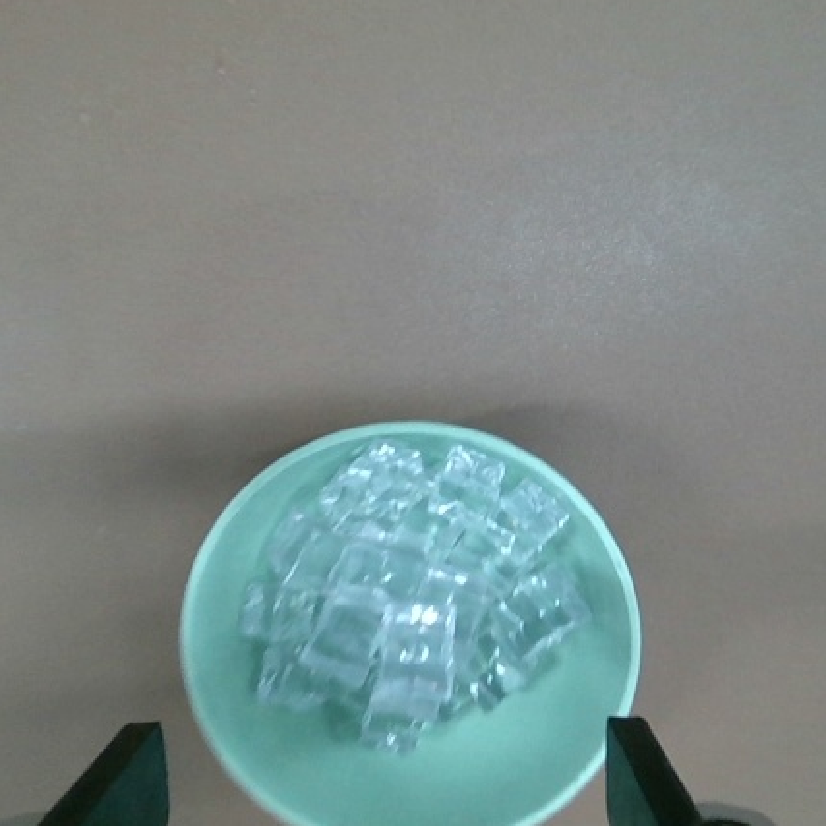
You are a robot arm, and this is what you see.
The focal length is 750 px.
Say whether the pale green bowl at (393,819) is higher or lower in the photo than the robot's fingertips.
Lower
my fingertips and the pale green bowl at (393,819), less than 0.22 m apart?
Yes
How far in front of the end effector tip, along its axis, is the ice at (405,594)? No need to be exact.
9 cm
